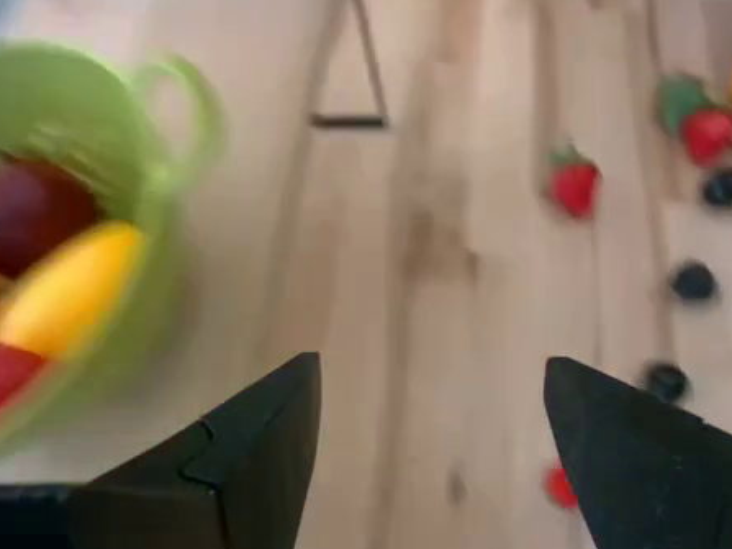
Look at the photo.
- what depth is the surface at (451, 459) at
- Approx. 310 mm.
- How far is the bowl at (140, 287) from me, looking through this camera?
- Approx. 145 mm.
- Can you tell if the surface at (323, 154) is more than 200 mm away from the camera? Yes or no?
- Yes.
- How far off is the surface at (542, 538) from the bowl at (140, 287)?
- Approx. 254 mm.
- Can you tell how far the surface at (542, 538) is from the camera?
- Approx. 285 mm.
